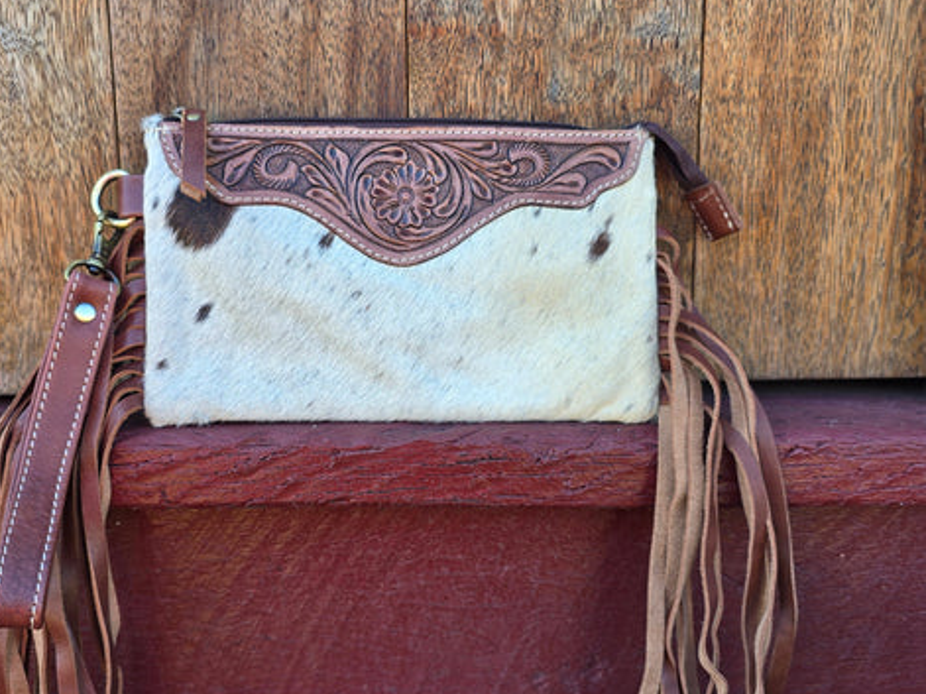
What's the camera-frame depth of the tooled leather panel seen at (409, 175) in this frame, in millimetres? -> Roughly 712 mm.
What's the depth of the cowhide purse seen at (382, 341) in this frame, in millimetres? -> Roughly 710 mm.
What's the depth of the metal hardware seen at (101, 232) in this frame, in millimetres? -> Roughly 710 mm.
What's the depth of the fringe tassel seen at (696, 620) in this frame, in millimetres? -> Roughly 747 mm.
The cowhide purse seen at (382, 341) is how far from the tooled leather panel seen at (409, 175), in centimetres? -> Just about 8.4 cm.
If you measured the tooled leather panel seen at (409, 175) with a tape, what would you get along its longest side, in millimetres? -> 231 mm or so.
